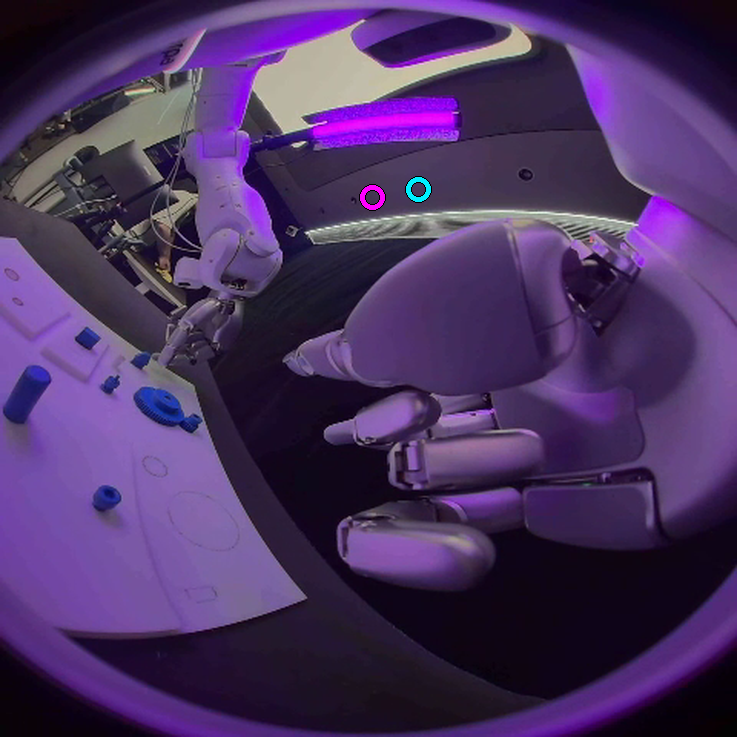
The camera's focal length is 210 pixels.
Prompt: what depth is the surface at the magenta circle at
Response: ~1455mm

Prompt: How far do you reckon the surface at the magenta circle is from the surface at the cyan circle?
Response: ~425mm

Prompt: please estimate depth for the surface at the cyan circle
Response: ~1186mm

